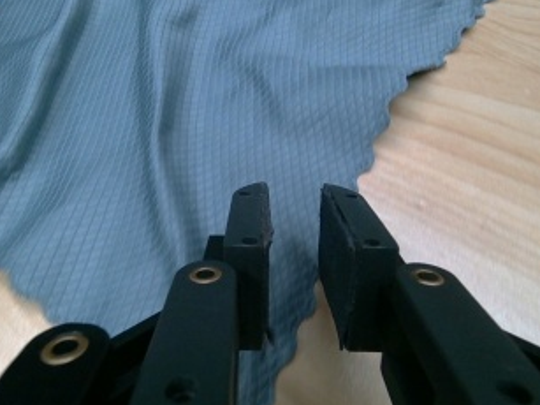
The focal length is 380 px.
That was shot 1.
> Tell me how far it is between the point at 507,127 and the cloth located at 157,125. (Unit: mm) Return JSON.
{"value_mm": 127}
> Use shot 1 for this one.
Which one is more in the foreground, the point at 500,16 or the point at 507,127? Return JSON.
{"value": "point at 507,127"}
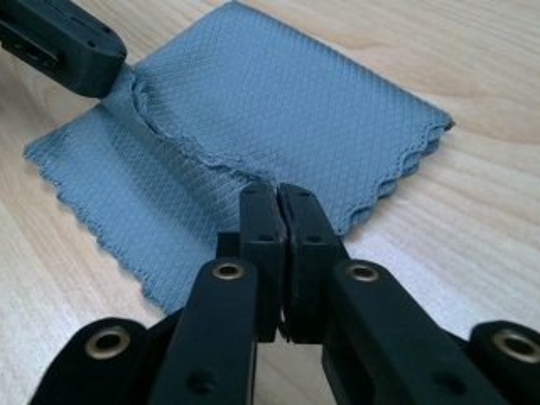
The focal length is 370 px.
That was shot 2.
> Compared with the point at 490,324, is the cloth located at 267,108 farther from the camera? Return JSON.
{"value": true}
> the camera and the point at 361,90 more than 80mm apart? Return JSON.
{"value": true}
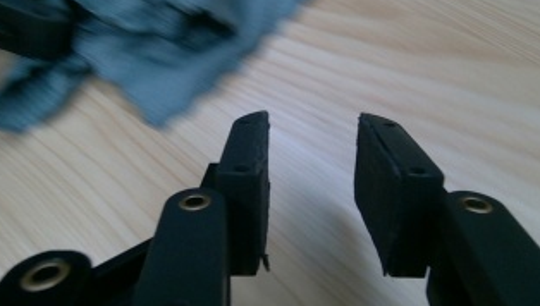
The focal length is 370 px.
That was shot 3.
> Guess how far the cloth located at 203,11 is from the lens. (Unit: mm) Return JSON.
{"value_mm": 153}
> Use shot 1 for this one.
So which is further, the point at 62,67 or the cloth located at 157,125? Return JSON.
{"value": "point at 62,67"}
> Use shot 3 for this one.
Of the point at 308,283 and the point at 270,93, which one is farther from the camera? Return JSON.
{"value": "point at 270,93"}
